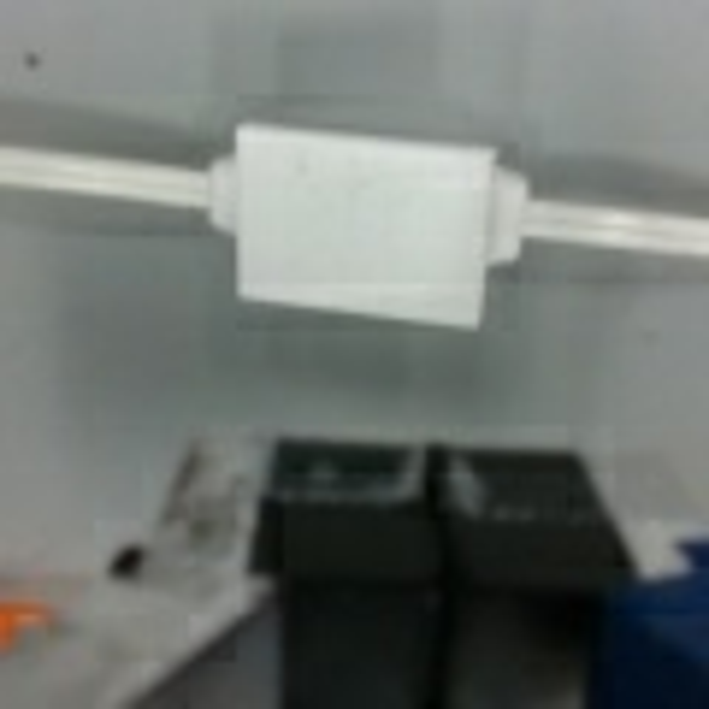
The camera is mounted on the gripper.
Given the point at (658, 215) and the point at (516, 434), return the one closer to the camera.
point at (658, 215)
Can you tell how far the point at (138, 67) is from the camera in centimetres? Digits only.
16.6
Can you tell how far the point at (97, 121) is from the camera in centimetres? Digits only.
16.9
Does the point at (493, 392) lie farther from the camera than the point at (611, 56)?
Yes
What's the camera's distance to the point at (564, 168) in centimetres? Digits only.
17.2
Length of the straight line joining the point at (658, 215) and the point at (564, 168) in centimetres? Digits only.
2.0
Work out how far the point at (138, 67) is from the point at (611, 56). Use centimetres. Digits only.
8.6
